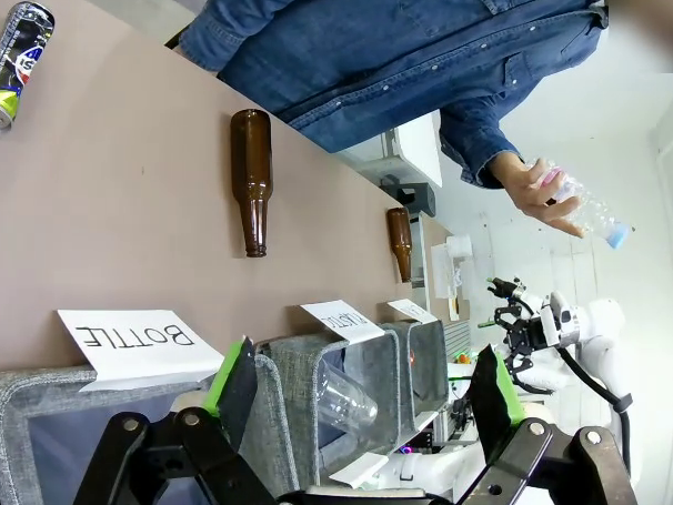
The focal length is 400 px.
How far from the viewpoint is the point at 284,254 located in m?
0.607

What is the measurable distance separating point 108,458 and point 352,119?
2.280ft

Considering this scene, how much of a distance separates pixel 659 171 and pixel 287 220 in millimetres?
4004

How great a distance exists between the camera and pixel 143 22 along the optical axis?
4.528 ft

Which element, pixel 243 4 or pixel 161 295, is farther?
pixel 243 4

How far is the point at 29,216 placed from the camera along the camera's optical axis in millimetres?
273

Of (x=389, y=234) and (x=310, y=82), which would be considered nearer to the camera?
(x=310, y=82)

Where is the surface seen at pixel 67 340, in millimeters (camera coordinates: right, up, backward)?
(-236, -76, -292)

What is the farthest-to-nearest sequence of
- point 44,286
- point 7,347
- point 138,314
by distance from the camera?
point 138,314 → point 44,286 → point 7,347

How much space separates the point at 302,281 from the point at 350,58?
0.360 m

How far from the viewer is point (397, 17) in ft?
1.631

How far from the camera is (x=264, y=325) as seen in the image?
54.3cm

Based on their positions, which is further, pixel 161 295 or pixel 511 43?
pixel 511 43

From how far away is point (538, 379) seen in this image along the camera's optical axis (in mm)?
1906

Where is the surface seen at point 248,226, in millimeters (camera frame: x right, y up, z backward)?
(-112, 32, -501)

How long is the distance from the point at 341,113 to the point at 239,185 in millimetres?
273

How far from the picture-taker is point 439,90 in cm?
63.6

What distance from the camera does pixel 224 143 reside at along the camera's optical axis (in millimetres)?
514

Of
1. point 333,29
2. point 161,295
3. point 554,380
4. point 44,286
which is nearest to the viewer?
point 44,286

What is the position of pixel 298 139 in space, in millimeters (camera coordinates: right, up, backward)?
(-67, 199, -686)

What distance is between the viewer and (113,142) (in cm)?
35.9

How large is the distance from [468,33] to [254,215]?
0.404 metres

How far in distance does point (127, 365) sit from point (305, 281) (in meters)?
0.401
